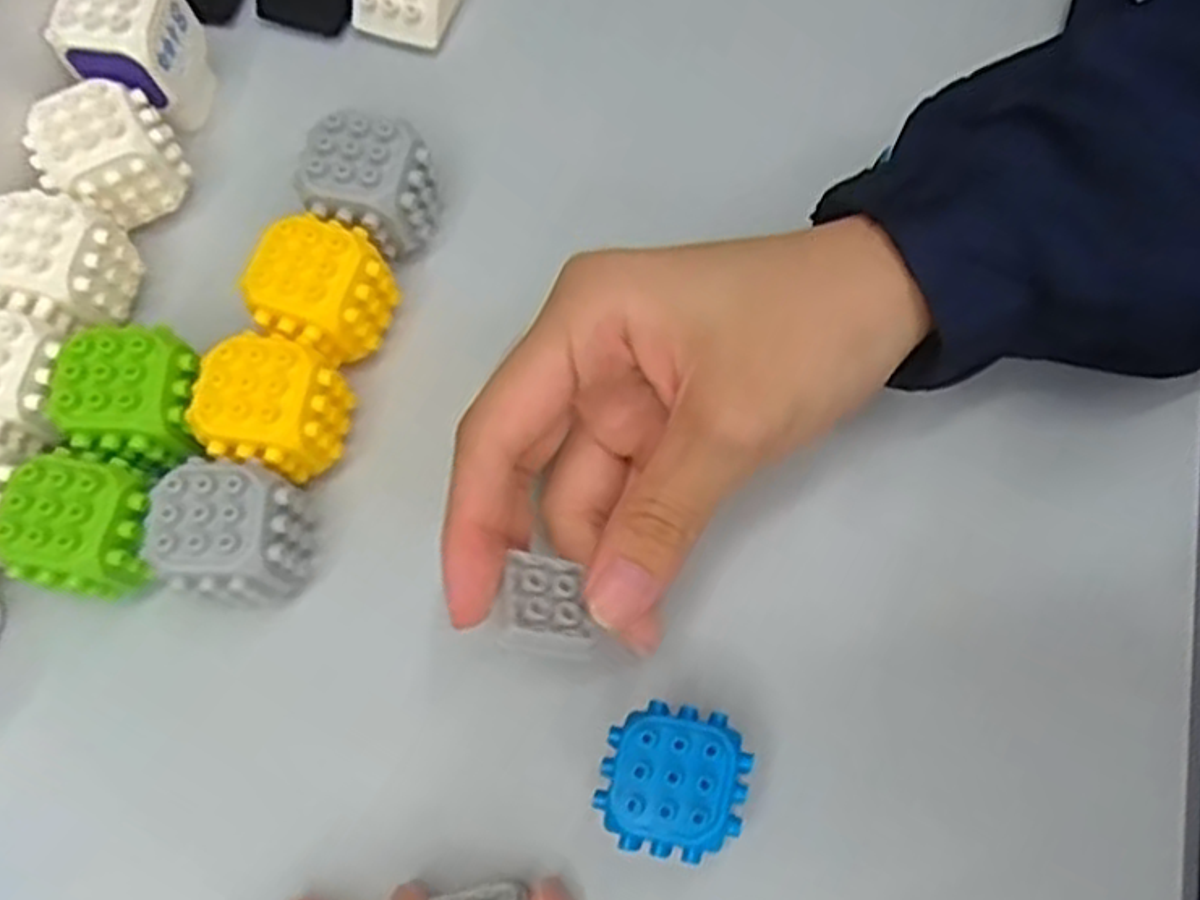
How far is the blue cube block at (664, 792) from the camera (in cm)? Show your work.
Endpoints: (689, 706), (659, 860)
True span ≈ 4.0 cm
Span in the image = √((689 - 659)² + (860 - 706)²) = 157 px
Focal length ≈ 1010 px
Distance from the camera = focal length · true span / span in the image = 1010 · 4.0 / 157 = 25.7 cm
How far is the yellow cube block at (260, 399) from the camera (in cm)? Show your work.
Endpoints: (195, 380), (349, 432)
True span ≈ 4.7 cm
Span in the image = √((349 - 195)² + (432 - 380)²) = 163 px
Distance from the camera = focal length · true span / span in the image = 1010 · 4.7 / 163 = 29.1 cm
